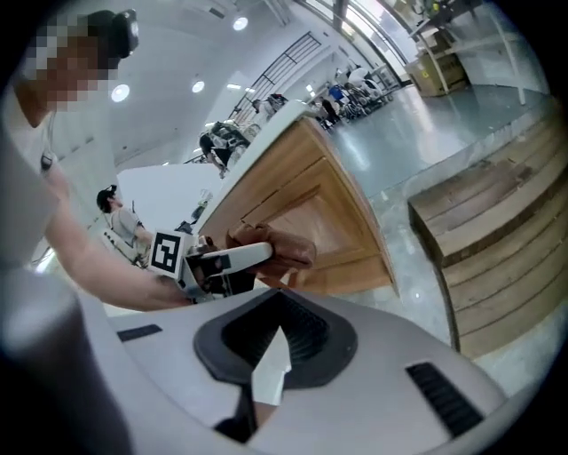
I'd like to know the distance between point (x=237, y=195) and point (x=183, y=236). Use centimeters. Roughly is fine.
Looks like 16 centimeters.
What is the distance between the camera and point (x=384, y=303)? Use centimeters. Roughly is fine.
It's about 45 centimeters away.
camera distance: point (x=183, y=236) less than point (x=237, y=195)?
Yes
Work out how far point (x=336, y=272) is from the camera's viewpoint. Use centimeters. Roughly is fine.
61 centimeters.
